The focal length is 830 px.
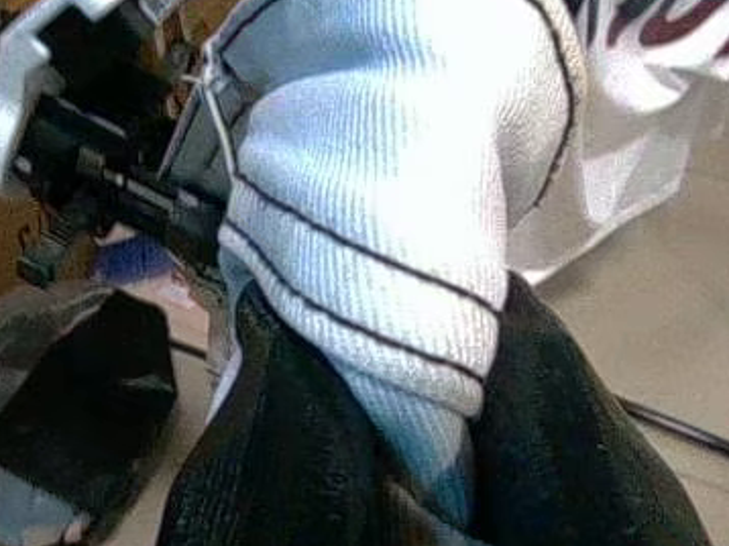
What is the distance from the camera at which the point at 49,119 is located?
0.27 metres

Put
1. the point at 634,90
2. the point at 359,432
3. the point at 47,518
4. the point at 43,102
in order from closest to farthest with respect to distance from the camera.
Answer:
the point at 359,432 < the point at 43,102 < the point at 634,90 < the point at 47,518

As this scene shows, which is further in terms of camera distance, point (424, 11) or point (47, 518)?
point (47, 518)

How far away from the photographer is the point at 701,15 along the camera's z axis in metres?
0.62

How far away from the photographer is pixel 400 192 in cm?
6.9

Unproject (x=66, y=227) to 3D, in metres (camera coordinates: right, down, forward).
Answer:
(-0.106, -0.016, 0.288)

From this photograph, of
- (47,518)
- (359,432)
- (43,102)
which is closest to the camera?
(359,432)

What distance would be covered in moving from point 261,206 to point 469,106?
0.02 metres

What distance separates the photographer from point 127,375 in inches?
37.31

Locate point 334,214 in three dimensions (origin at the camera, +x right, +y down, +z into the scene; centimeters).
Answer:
(-0.3, -0.5, 7.0)

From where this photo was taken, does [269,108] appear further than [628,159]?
No

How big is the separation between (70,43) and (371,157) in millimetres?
219

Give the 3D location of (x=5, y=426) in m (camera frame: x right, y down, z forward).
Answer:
(-0.385, 0.164, 0.875)

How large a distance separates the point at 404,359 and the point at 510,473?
0.01m

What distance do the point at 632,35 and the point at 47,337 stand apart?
0.72 metres

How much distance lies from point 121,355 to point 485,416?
0.95 metres

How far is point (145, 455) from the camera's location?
0.91 meters

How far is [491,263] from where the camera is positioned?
0.229ft

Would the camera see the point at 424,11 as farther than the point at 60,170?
No

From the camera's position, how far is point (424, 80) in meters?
0.07

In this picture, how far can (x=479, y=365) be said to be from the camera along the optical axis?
6.7cm

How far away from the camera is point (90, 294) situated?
101.6cm

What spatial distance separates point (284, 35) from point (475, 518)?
5.7 centimetres
